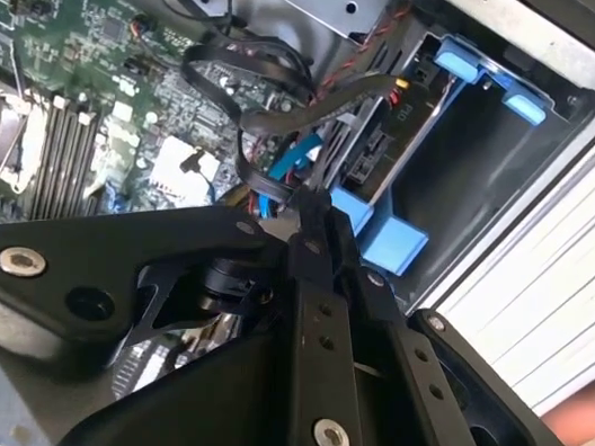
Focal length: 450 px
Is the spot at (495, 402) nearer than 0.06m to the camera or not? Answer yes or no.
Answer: No.
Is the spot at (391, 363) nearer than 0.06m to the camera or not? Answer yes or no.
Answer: No.
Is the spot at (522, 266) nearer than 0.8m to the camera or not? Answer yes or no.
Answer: Yes.
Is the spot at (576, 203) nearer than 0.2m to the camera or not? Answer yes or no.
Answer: No.
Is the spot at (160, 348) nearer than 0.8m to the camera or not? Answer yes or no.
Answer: Yes.
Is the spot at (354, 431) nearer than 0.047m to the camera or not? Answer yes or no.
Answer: No.
